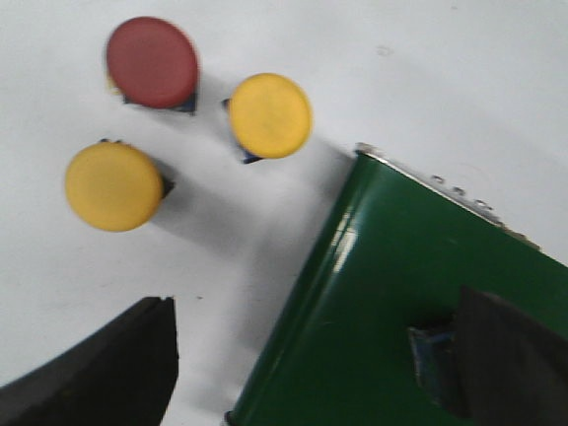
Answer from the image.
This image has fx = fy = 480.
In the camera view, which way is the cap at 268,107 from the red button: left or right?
Right.
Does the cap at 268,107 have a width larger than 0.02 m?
Yes.
